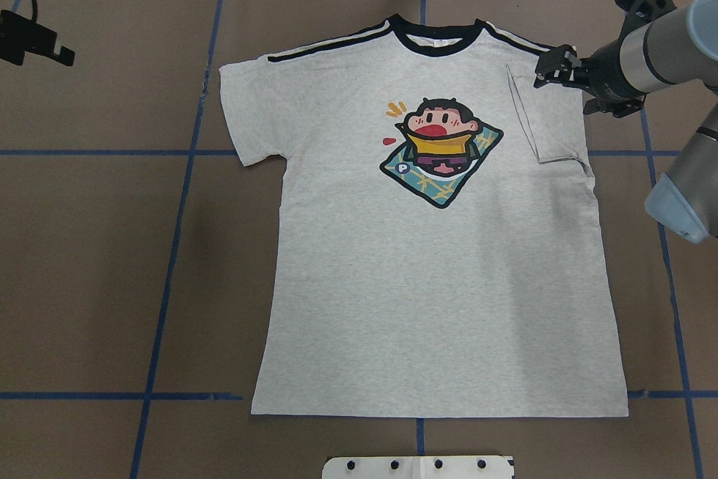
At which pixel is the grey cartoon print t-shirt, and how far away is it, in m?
(434, 246), 0.833 m
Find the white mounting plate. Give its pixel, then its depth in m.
(464, 466), 0.711 m
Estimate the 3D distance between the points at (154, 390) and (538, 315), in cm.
58.7
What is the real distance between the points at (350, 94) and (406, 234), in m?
0.29
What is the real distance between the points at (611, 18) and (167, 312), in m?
0.96
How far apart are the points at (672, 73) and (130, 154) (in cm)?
85.9
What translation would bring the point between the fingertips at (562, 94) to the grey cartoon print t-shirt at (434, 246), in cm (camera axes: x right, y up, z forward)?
-19.4, -23.2, 5.8
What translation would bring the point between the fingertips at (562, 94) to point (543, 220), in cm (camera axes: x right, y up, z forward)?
-1.3, -19.0, 8.0
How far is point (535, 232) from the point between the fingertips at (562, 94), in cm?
22.4
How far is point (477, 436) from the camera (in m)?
0.74
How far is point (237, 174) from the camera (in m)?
0.88
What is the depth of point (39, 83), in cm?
93.7
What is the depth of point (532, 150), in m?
0.90
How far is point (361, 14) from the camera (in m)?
1.01
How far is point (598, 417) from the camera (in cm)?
74.6
